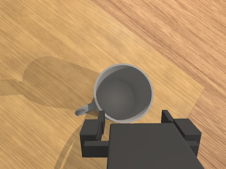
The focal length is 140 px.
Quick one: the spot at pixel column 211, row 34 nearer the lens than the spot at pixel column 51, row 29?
No.
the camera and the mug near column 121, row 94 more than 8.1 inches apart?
Yes.
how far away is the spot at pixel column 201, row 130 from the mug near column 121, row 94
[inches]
37.5 inches.
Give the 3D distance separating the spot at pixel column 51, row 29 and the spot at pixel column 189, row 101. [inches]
14.2 inches.
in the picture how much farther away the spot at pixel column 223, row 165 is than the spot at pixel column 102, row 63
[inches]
24.7 inches.
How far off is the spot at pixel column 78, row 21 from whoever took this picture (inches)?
13.2 inches.
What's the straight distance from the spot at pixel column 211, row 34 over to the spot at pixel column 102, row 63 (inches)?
49.7 inches.
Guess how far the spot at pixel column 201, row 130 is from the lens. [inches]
38.7 inches.
